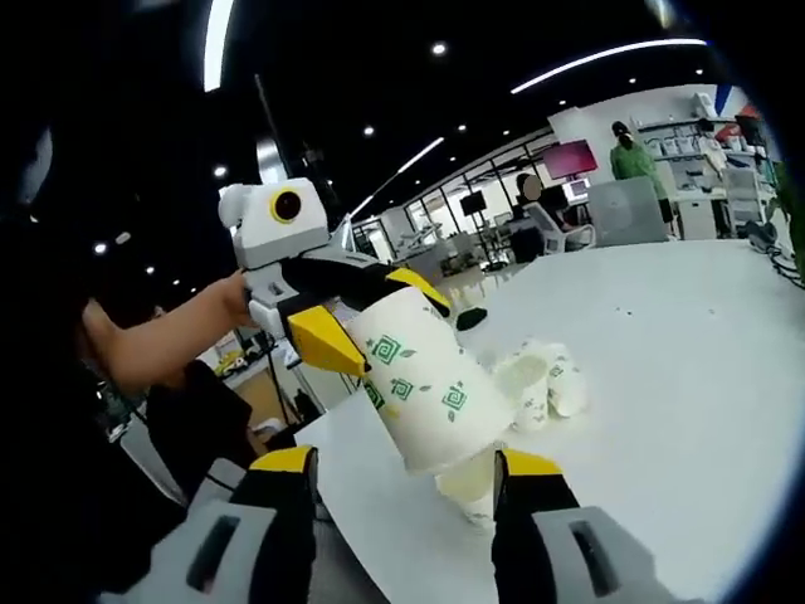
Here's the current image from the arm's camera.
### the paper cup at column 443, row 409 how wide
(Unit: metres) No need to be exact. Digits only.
0.05

